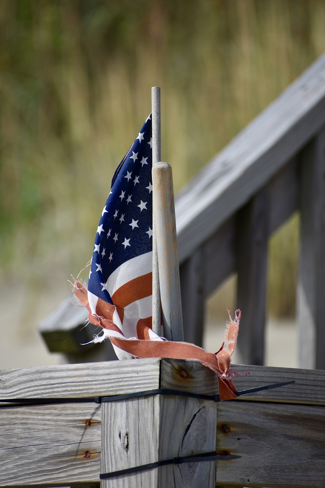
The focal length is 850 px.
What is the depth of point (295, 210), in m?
1.51
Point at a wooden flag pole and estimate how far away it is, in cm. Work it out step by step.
Pixel: (165, 240)
Endpoints: (155, 86), (170, 340)
Apparent size = √((170 - 155)² + (340 - 86)²) = 254 px
Actual size ≈ 27.5 cm
Depth = focal length × actual size / apparent size = 850 × 27.5 / 254 = 92.0 cm
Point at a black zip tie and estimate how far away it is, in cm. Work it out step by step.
Pixel: (170, 461)
Endpoints: (99, 474), (239, 456)
Apparent size = √((239 - 99)² + (474 - 456)²) = 141 px
Actual size ≈ 14.7 cm
Depth = focal length × actual size / apparent size = 850 × 14.7 / 141 = 88.6 cm
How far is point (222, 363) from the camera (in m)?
0.88
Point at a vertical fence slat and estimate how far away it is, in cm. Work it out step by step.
Pixel: (253, 276)
Endpoints: (250, 363), (258, 191)
Apparent size = √((258 - 250)² + (363 - 191)²) = 172 px
Actual size ≈ 29.3 cm
Depth = focal length × actual size / apparent size = 850 × 29.3 / 172 = 144.8 cm
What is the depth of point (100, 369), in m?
0.90
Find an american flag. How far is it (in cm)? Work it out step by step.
Pixel: (134, 273)
Endpoints: (120, 162), (222, 398)
Apparent size = √((222 - 120)² + (398 - 162)²) = 257 px
Actual size ≈ 29.5 cm
Depth = focal length × actual size / apparent size = 850 × 29.5 / 257 = 97.6 cm
